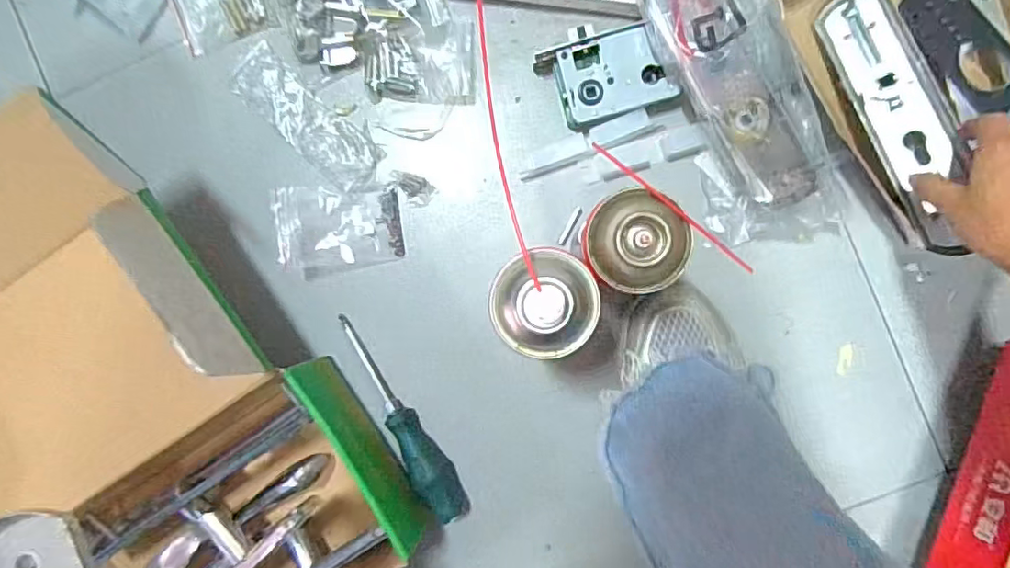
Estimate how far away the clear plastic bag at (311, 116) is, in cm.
50.1
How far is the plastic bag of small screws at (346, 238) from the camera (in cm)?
48.9
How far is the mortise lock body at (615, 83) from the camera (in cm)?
47.3
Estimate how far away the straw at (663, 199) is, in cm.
33.7
